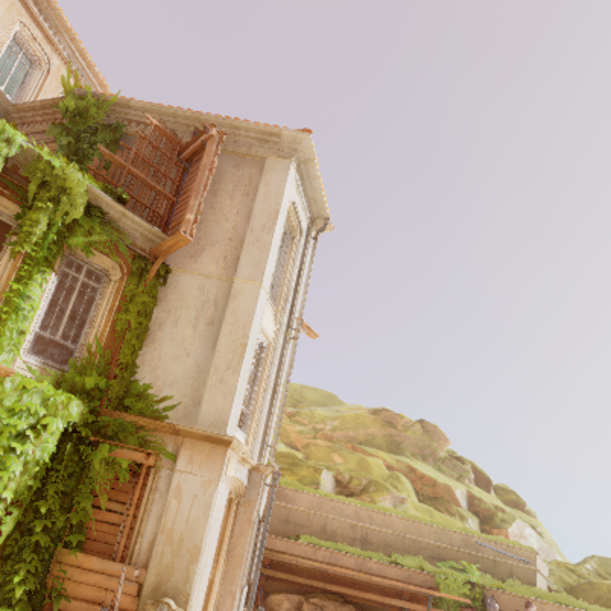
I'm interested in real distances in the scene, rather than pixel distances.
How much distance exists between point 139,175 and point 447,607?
14.2 meters

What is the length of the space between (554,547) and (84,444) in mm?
25954

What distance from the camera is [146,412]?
1018cm

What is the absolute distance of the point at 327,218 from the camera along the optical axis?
53.5ft

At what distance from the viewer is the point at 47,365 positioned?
9.68m

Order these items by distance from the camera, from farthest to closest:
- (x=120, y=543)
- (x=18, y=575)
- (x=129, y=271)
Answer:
(x=129, y=271), (x=120, y=543), (x=18, y=575)

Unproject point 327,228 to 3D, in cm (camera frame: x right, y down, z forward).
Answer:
(60, -245, 1680)

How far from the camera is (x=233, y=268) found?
12.2 metres

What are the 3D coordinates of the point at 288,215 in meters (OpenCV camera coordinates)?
(-0.62, -2.57, 14.77)

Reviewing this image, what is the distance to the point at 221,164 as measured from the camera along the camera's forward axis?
1363 centimetres

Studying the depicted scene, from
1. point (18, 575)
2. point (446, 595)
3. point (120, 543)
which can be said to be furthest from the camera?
point (446, 595)

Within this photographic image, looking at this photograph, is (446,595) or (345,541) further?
(345,541)

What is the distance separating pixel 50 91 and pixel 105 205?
8.17m

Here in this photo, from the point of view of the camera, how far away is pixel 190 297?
38.2 feet

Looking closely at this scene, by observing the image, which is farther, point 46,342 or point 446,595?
point 46,342

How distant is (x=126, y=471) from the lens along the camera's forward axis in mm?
9559

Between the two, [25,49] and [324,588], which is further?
[25,49]

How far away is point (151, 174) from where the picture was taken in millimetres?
13189

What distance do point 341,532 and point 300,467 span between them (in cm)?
497

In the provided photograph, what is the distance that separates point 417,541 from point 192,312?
10.6 m

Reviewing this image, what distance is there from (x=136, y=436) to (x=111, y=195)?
548 cm

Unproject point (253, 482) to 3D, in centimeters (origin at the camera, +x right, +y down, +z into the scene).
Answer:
(-137, 458, 1200)

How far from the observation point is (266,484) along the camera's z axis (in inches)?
480
